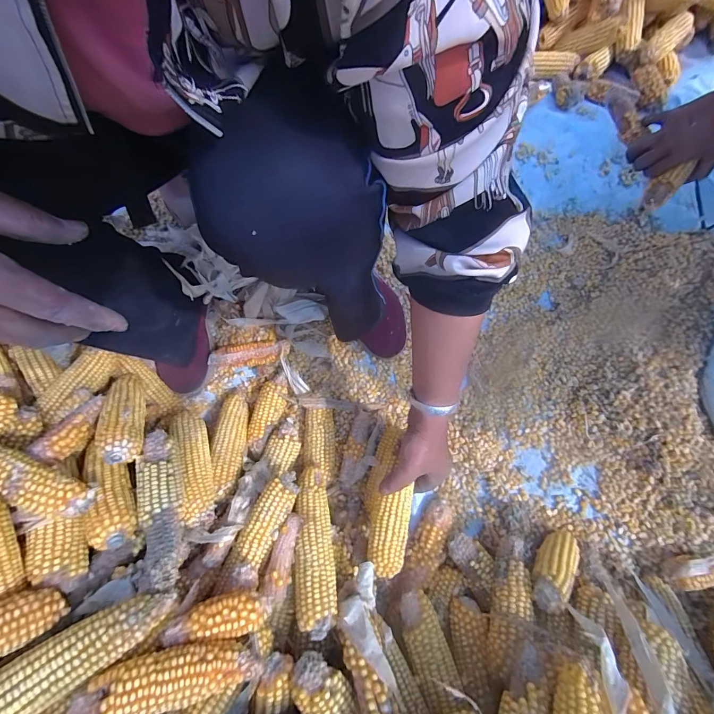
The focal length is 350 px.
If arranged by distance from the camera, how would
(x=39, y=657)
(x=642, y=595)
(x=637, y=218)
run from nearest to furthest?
(x=39, y=657), (x=642, y=595), (x=637, y=218)

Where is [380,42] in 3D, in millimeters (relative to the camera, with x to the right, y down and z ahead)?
(10, -136, 154)

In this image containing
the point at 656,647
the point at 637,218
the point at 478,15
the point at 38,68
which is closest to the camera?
the point at 478,15

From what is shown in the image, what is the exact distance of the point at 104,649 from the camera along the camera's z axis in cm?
30.6

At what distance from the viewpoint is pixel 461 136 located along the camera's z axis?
0.205 meters

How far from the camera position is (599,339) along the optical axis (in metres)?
0.582

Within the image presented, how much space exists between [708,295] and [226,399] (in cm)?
85.3

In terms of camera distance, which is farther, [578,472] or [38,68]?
[578,472]

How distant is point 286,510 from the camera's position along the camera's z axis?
45.3cm

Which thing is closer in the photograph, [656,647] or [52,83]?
[52,83]

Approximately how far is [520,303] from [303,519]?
0.529m

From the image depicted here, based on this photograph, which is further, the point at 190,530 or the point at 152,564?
the point at 190,530

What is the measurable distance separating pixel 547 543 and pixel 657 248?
561 millimetres

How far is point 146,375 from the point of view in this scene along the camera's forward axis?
0.597 m

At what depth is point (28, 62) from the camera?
0.651ft

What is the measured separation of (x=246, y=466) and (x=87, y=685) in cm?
26.3

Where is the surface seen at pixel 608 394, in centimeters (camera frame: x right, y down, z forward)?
(40.1, 6.1, 56.5)

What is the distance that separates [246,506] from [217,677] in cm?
17.5

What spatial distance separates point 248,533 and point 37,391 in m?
0.398

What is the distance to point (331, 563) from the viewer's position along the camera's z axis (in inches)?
16.95

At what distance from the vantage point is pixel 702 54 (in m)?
0.772

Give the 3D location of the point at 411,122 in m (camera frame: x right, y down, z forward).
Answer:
(0.031, -0.133, 0.201)

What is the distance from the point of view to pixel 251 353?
61.3 cm
